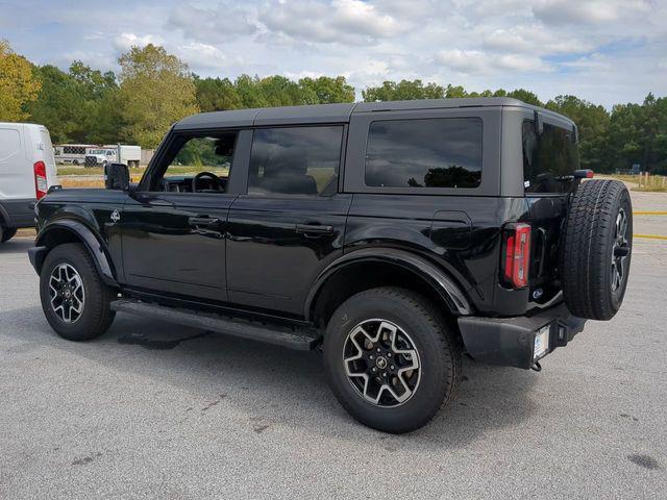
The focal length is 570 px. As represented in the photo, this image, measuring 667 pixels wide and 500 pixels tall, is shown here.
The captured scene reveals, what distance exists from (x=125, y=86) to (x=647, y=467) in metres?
47.3

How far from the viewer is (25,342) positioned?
16.1 ft

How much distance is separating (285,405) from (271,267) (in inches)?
35.6

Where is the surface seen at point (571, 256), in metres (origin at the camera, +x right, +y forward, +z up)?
(1.33, 3.19, -0.04)

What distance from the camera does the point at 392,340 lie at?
328 cm

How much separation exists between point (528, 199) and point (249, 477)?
6.70 ft

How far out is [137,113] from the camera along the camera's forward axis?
4506cm

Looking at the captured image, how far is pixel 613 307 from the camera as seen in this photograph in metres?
3.35

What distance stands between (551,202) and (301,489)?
2.07 metres

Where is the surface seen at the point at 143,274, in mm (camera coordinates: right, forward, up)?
(-1501, 4512, -193)

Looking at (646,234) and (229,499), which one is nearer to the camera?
(229,499)

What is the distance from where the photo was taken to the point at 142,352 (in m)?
4.71

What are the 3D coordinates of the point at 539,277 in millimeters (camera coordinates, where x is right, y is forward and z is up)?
(1147, 3186, -154)

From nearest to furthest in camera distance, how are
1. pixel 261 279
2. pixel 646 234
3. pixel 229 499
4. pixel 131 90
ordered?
pixel 229 499, pixel 261 279, pixel 646 234, pixel 131 90

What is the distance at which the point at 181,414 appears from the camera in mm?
3545

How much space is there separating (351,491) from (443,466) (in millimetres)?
542

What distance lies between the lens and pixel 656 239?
1208cm

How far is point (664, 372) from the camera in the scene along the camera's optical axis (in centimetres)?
429

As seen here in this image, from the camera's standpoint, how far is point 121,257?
4.61 metres

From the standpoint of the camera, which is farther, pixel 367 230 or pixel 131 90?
pixel 131 90

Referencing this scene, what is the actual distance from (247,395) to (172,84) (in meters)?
44.7

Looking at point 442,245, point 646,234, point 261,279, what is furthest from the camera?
point 646,234

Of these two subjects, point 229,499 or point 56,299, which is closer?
point 229,499
